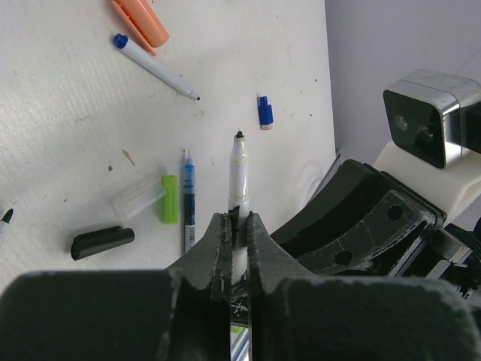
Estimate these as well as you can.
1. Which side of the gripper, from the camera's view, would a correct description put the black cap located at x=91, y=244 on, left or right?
left
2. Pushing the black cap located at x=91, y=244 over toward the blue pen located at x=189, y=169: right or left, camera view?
right
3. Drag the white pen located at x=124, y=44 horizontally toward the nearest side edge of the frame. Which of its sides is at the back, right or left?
right
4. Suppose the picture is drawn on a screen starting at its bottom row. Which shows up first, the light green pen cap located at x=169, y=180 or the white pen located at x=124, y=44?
the light green pen cap
